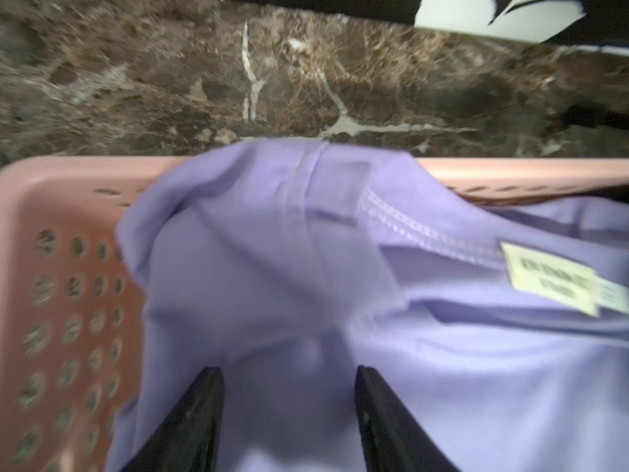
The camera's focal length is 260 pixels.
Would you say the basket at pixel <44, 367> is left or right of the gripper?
left
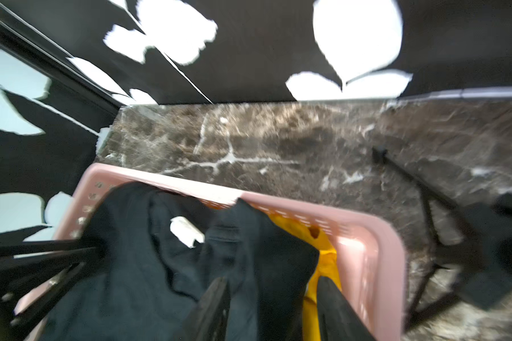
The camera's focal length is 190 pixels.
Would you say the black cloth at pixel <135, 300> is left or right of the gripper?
left
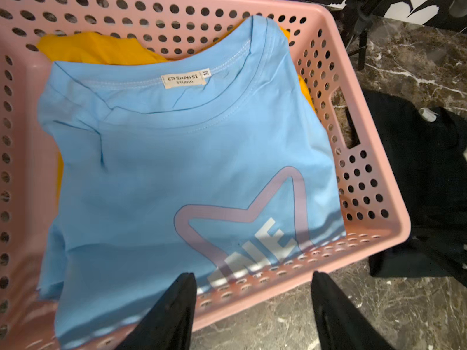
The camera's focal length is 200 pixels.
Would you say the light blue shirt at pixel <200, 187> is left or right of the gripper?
left
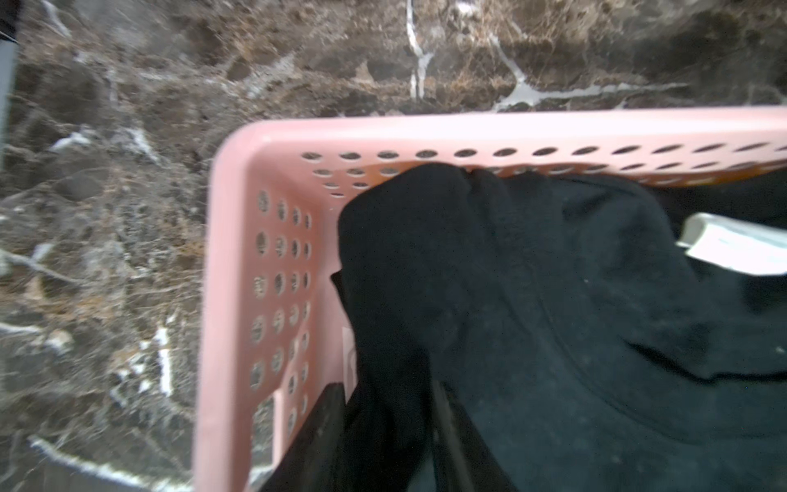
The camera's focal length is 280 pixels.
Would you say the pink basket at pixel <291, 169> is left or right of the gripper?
left
